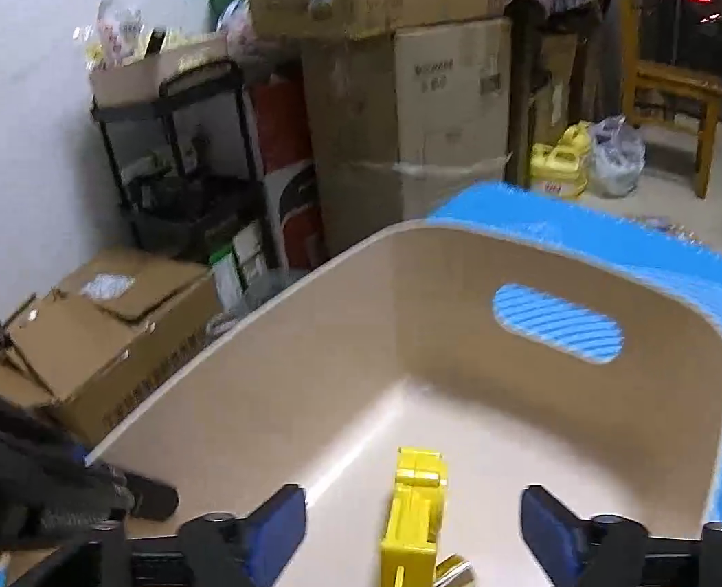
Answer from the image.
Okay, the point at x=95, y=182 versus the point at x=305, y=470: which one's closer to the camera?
The point at x=305, y=470 sits closer.
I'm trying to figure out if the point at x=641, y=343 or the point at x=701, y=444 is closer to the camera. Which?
That's the point at x=701, y=444.
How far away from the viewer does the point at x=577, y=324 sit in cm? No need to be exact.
The depth is 39 centimetres.
